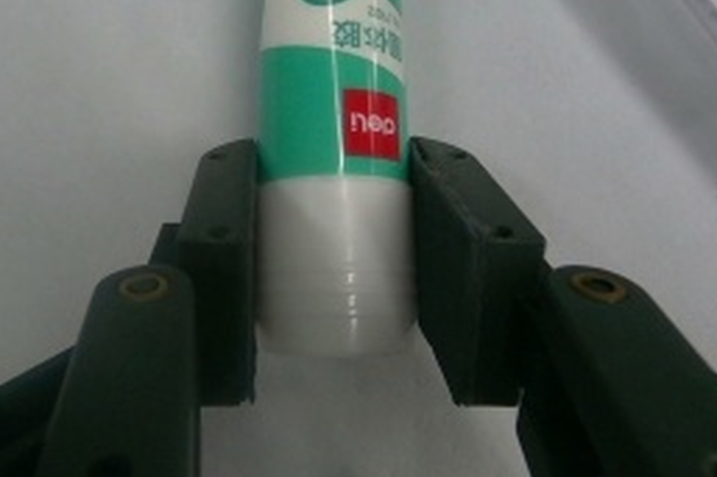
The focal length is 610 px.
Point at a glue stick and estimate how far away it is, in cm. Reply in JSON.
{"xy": [333, 191], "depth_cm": 7.6}
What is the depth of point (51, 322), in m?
0.11
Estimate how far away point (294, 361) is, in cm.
10.9
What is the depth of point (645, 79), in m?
0.12
